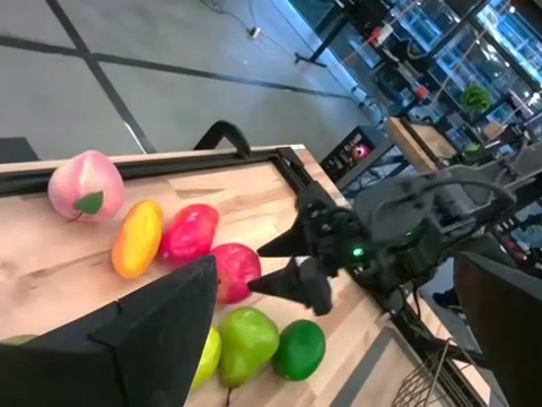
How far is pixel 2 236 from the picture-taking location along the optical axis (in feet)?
1.308

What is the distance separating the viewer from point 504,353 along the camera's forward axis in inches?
3.13

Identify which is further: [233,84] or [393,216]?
[233,84]

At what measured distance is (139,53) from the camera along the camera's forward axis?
249.5 cm

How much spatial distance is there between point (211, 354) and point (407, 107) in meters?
4.351

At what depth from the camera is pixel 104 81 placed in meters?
2.101

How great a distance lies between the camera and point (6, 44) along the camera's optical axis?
6.010ft

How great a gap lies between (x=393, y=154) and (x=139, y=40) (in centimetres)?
208.2

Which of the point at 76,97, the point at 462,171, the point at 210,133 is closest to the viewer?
the point at 462,171

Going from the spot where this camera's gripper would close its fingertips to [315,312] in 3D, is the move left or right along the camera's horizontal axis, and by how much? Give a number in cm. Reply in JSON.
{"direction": "right", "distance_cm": 2.8}

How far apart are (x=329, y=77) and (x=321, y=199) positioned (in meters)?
5.117

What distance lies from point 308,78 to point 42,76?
325.1 centimetres

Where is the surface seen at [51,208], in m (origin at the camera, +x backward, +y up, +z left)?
(-0.450, -0.006, 0.256)

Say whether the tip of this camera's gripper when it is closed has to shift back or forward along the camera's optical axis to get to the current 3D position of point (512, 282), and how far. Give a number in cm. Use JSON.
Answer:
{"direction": "back", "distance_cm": 3.0}

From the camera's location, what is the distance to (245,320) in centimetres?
44.0

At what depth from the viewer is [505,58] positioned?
384.3 centimetres

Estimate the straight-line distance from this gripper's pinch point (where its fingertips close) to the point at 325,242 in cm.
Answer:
31.7

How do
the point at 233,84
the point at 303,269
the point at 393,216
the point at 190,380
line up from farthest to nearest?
1. the point at 233,84
2. the point at 303,269
3. the point at 393,216
4. the point at 190,380

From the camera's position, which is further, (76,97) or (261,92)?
(261,92)

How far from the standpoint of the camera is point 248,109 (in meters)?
2.992

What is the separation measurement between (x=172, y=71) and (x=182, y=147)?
758mm

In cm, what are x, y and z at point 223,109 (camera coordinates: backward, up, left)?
(-273.8, 69.3, 34.5)

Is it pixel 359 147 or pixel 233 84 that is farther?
pixel 233 84

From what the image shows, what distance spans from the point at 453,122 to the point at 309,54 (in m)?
2.570

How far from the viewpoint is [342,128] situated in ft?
13.821

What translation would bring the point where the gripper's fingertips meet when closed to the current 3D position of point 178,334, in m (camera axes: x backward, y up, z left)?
(0.024, -0.009, 0.040)

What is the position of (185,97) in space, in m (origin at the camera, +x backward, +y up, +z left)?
(-2.515, 0.708, 0.564)
